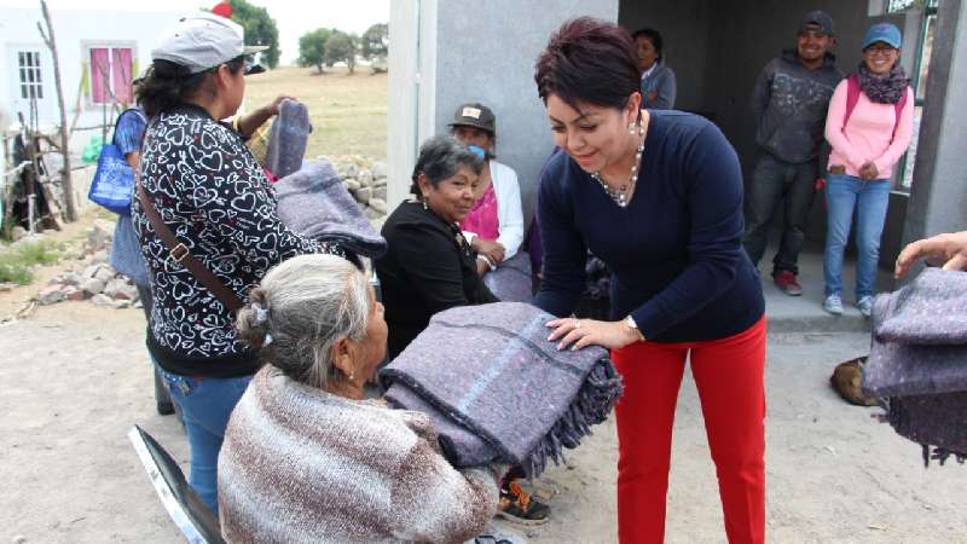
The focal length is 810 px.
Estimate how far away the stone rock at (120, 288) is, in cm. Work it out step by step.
Edge pixels: (102, 291), (137, 296)
Physical size ≈ 31.9 cm
Size in the image = √((137 − 102)² + (296 − 291)²) = 35 px
Distance = focal length × physical size ÷ size in the image = 810 × 31.9 ÷ 35 = 738.3 cm
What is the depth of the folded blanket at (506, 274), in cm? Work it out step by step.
Edge pixels: (522, 250), (522, 302)
Physical size ≈ 28.4 cm
Size in the image = 302 − 250 = 52 px
Distance = focal length × physical size ÷ size in the image = 810 × 28.4 ÷ 52 = 442.4 cm
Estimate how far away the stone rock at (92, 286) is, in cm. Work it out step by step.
Edge pixels: (83, 291), (107, 281)
Physical size ≈ 23.4 cm
Size in the image = √((107 − 83)² + (291 − 281)²) = 26 px
Distance = focal length × physical size ÷ size in the image = 810 × 23.4 ÷ 26 = 729.0 cm
